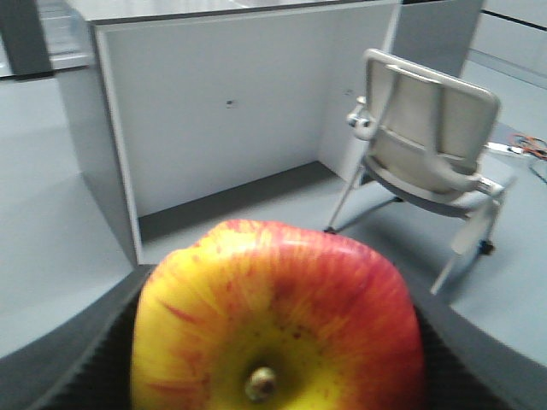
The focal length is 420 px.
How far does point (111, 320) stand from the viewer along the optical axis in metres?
0.086

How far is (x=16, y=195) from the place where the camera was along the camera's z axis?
192.0 cm

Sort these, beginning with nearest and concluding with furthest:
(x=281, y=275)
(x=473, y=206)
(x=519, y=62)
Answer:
(x=281, y=275) < (x=473, y=206) < (x=519, y=62)

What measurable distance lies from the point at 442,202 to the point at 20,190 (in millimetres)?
1795

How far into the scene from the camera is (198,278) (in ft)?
0.291

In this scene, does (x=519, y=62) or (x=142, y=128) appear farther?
(x=519, y=62)

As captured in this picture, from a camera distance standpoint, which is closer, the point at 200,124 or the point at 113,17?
the point at 113,17

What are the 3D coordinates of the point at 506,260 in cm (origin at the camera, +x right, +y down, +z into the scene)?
(98.6, 29.1, 178.4)

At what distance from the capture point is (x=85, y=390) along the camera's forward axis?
0.072 metres

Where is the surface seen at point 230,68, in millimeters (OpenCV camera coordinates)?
(-168, -501, 1720)

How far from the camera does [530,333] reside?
1.497m

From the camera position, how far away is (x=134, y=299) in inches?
3.75

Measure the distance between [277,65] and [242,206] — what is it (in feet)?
2.154

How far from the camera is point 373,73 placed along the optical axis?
132.5 centimetres

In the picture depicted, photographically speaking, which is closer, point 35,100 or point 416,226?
point 416,226

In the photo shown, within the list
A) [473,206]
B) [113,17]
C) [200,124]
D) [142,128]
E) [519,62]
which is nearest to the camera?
[113,17]

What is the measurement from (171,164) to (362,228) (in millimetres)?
894

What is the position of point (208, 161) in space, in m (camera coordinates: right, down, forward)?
(-0.285, -0.140, 1.918)

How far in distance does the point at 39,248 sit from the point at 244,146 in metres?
0.948

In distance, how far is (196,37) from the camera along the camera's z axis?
5.111ft

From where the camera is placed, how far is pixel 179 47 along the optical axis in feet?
5.050

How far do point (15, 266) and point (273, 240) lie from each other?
1790 millimetres

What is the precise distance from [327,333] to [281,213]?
1.858 meters
